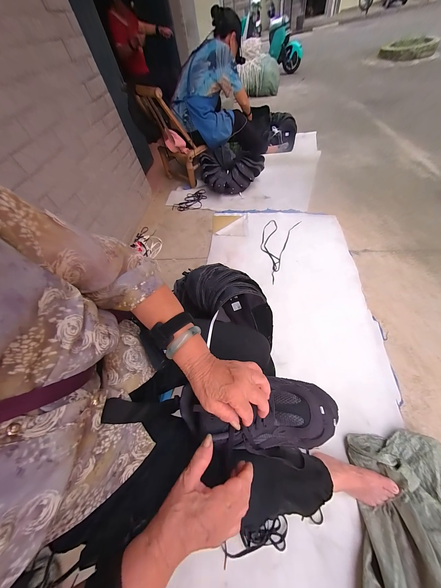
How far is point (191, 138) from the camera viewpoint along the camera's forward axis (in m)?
1.373

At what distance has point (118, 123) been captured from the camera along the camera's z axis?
1076mm

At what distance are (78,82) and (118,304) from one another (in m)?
1.282

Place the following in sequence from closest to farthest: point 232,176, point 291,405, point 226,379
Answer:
1. point 226,379
2. point 291,405
3. point 232,176

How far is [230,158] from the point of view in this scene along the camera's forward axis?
1314 millimetres

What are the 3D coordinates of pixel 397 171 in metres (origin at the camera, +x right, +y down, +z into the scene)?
(1.257, -0.871, 1.363)

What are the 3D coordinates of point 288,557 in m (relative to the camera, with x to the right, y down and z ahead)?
(0.176, 0.676, 0.493)

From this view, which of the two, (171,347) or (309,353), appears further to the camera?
(309,353)

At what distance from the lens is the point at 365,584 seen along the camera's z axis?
450 millimetres

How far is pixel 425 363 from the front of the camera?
70.9 cm

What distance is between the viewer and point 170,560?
208 mm

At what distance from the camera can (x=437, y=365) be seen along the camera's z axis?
2.314 feet

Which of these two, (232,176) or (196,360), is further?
(232,176)

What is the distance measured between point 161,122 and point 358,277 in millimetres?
1490

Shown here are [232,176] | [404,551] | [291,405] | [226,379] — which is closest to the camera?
[226,379]

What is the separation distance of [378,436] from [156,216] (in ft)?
5.139

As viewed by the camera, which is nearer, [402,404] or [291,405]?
[291,405]

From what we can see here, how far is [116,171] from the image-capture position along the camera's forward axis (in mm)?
1142

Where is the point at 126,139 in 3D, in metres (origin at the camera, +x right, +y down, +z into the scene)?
(-0.555, -0.915, 1.134)

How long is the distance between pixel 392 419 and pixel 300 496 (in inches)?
19.01

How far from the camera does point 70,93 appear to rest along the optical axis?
859 millimetres

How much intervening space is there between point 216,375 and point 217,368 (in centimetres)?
1.3

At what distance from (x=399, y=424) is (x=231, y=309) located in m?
0.645
